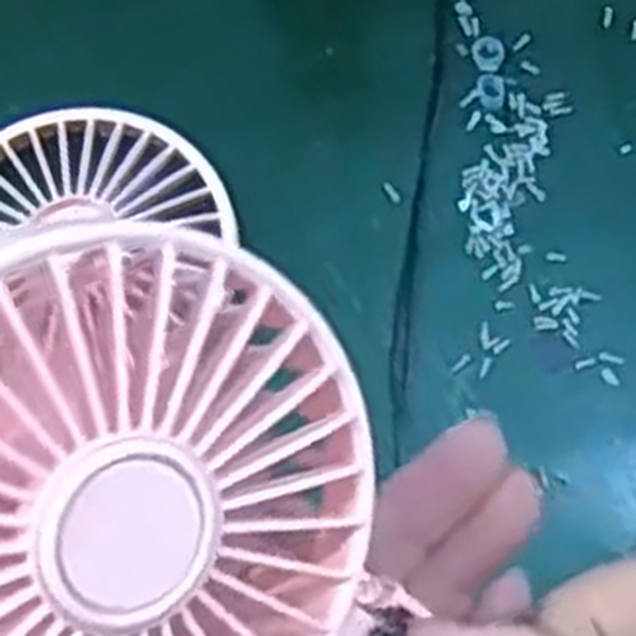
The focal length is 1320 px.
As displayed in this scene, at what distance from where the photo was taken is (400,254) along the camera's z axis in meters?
0.38

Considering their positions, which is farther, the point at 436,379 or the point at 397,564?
the point at 436,379

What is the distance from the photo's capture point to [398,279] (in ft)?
1.23

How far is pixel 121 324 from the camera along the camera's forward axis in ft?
0.64

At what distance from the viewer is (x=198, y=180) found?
37.9 centimetres

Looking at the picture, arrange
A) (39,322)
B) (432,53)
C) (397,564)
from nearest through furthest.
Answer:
(39,322)
(397,564)
(432,53)

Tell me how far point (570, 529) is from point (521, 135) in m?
0.12

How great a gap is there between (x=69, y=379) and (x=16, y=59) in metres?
0.23

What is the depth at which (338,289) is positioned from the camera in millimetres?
374

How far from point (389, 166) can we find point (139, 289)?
0.20m

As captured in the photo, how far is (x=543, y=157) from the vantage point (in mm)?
384

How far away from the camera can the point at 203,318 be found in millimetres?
203

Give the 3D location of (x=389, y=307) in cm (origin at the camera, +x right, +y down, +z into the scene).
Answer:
(2.0, -0.3, 37.2)

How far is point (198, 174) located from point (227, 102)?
1.16 inches

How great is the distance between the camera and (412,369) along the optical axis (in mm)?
366

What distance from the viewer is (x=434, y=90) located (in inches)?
15.51

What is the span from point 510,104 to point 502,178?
0.081 feet

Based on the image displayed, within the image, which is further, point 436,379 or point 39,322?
point 436,379

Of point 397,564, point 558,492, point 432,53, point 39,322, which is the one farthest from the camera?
point 432,53

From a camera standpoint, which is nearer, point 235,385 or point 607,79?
point 235,385

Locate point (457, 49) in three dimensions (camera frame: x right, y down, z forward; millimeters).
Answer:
(43, -82, 397)

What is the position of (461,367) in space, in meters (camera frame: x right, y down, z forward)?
(0.040, 0.014, 0.365)

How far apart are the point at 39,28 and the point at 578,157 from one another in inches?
6.64
